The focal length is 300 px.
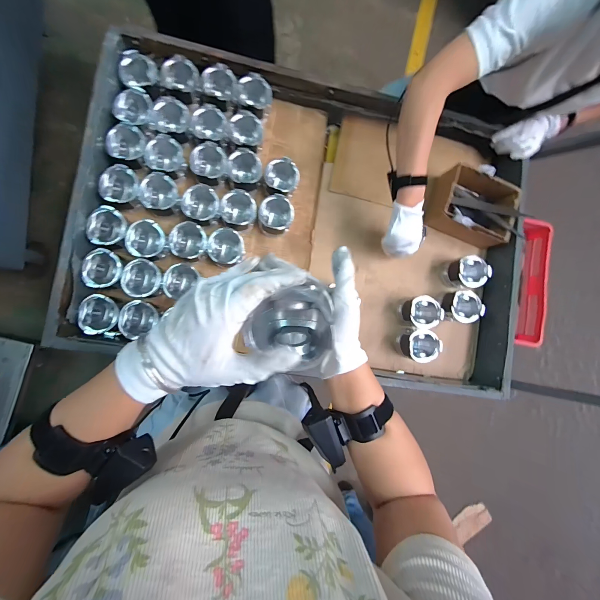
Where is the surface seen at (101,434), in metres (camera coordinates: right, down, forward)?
(-0.177, 0.120, 0.264)

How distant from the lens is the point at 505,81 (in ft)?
2.242

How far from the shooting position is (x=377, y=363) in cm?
82.4

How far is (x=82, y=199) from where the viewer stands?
0.631 metres

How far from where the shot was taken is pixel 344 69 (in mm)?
1387

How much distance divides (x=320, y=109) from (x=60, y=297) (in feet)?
2.612

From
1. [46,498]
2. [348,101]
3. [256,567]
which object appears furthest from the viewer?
[348,101]

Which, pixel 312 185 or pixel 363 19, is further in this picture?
pixel 363 19

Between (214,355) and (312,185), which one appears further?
(312,185)

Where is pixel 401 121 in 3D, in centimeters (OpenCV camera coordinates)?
(21.0, -36.8, 60.9)

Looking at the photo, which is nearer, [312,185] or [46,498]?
[46,498]

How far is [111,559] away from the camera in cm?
19.7

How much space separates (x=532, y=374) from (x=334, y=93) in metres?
1.943

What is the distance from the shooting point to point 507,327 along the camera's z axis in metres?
0.787

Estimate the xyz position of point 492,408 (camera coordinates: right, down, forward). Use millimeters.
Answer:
(1093, 618, 1676)

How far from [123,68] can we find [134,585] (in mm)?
908

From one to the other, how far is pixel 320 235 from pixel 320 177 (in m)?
0.159

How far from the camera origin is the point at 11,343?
975 mm

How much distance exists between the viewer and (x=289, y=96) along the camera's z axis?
0.785 m

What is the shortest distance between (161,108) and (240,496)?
0.814m

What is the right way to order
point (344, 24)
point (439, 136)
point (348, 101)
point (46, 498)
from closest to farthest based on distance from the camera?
point (46, 498), point (348, 101), point (439, 136), point (344, 24)

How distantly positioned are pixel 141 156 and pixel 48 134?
895mm

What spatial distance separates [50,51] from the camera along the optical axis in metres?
1.125
